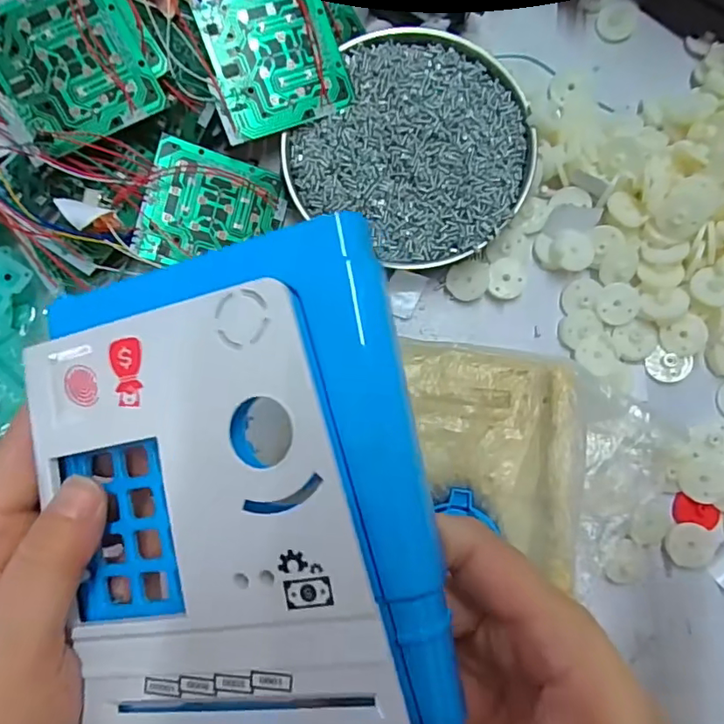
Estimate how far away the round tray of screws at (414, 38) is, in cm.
29.4
